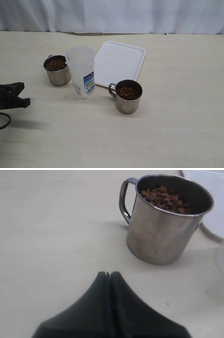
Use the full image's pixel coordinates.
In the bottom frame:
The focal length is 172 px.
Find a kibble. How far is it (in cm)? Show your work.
Position in the image: (161, 197)
Edge pixels: (146, 190), (192, 211)
Size in the image = √((192 − 146)² + (211 − 190)²) = 51 px
Physical size ≈ 6.0 cm
Distance = focal length × physical size ÷ size in the image = 172 × 6.0 ÷ 51 = 20.2 cm
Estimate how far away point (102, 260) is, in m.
0.214
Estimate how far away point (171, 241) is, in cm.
18.7
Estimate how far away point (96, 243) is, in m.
0.233
